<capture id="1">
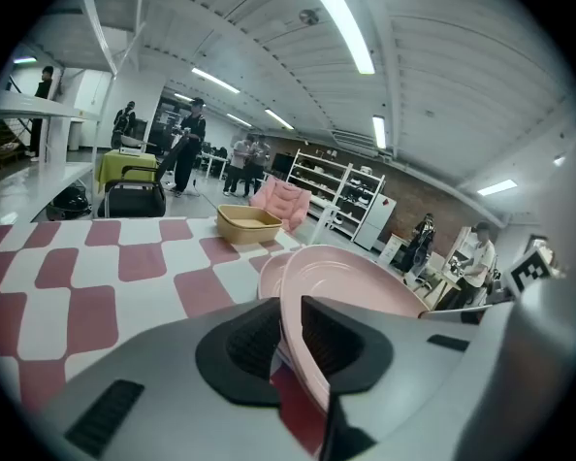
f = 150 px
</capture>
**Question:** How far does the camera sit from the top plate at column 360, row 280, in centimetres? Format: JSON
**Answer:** {"value_cm": 19}

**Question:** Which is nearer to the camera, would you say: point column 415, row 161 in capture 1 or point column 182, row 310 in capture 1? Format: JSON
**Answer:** {"value": "point column 182, row 310 in capture 1"}

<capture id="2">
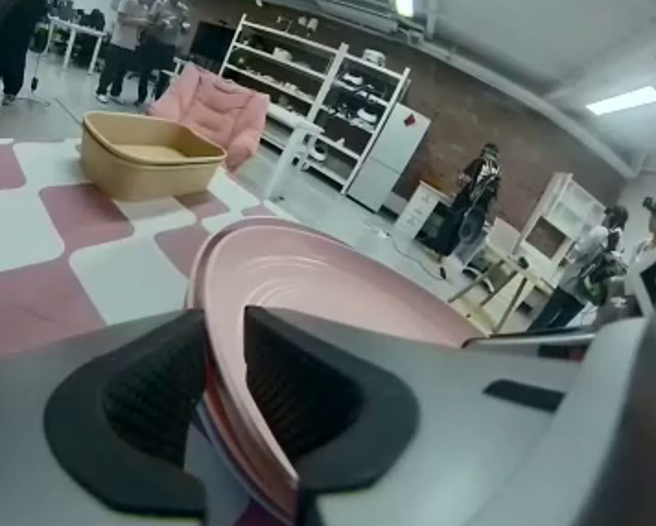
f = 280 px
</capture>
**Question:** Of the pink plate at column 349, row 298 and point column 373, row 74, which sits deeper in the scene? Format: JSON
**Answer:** {"value": "point column 373, row 74"}

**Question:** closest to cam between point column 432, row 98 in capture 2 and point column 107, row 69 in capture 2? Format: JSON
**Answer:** {"value": "point column 107, row 69 in capture 2"}

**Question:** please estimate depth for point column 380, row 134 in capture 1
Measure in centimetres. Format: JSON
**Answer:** {"value_cm": 230}

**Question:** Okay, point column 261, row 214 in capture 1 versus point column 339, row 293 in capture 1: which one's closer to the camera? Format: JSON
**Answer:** {"value": "point column 339, row 293 in capture 1"}

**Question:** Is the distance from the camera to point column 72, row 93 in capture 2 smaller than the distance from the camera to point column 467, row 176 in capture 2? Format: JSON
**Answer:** {"value": true}

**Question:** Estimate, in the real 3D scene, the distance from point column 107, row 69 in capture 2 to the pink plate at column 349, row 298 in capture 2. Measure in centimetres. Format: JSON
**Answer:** {"value_cm": 362}

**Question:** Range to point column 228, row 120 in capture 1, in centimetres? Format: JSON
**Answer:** {"value_cm": 482}

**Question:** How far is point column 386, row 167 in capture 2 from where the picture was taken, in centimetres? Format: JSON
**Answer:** {"value_cm": 392}

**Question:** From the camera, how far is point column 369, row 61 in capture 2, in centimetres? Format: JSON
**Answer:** {"value_cm": 342}

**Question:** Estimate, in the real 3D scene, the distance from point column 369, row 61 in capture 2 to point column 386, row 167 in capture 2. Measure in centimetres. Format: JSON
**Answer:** {"value_cm": 152}

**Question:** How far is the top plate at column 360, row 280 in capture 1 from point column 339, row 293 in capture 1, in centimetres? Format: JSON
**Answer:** {"value_cm": 5}

